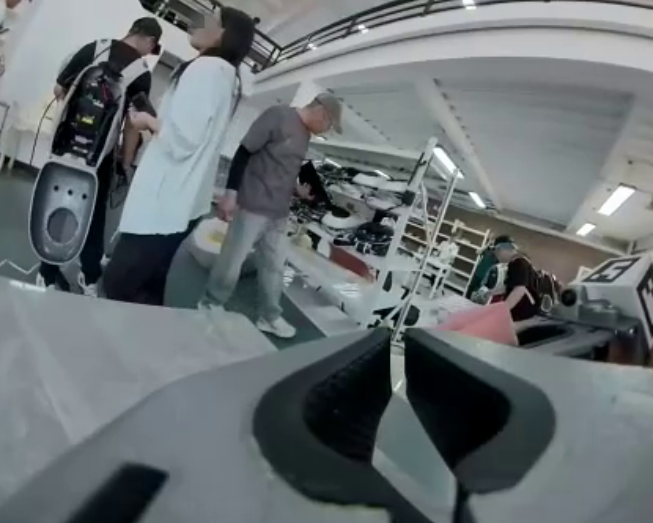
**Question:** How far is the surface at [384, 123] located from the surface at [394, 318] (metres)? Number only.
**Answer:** 3.48

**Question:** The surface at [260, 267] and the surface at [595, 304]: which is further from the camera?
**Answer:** surface at [260, 267]

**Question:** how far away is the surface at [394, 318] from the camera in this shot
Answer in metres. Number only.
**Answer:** 2.30

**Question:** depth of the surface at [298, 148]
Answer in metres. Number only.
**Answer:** 1.34

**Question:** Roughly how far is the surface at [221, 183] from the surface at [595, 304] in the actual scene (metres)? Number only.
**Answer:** 6.73

